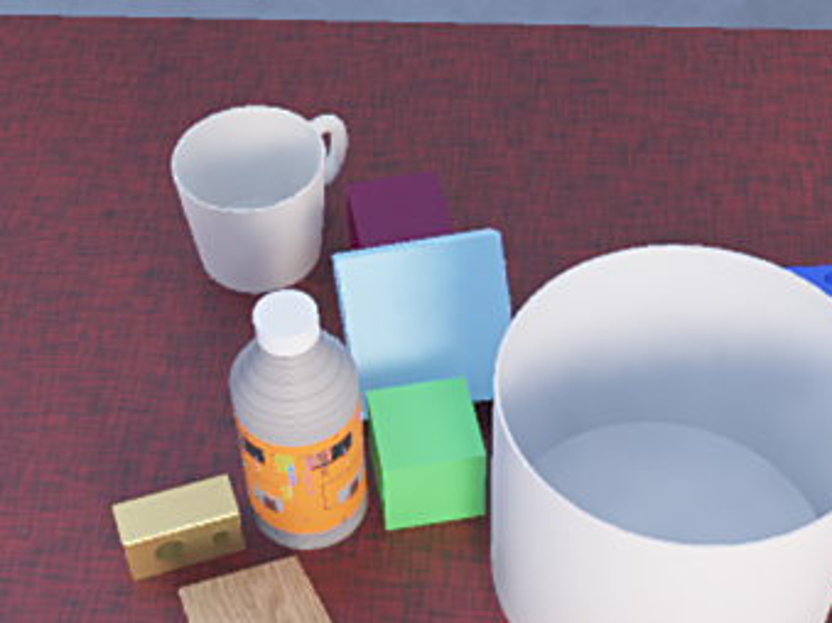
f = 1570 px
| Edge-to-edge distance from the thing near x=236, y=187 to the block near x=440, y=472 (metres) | 0.13 metres |
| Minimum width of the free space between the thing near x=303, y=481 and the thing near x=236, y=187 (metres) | 0.12 metres |
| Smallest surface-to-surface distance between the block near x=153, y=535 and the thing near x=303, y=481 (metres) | 0.01 metres |
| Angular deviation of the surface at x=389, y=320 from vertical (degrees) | 40° |
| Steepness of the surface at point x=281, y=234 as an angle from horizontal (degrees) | 84° |
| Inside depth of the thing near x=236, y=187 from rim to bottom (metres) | 0.07 metres |
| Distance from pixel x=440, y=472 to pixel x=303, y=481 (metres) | 0.07 metres |
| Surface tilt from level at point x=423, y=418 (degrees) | 0° |
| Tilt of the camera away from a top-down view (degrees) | 42° |
